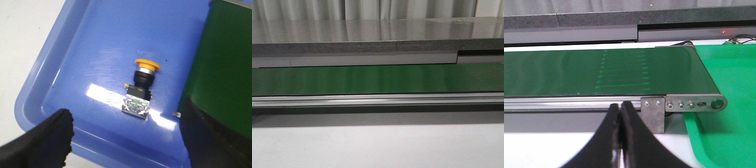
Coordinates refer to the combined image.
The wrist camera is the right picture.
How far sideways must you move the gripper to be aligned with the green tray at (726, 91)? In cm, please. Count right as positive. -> 19.4
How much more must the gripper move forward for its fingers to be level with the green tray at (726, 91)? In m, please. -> 0.248
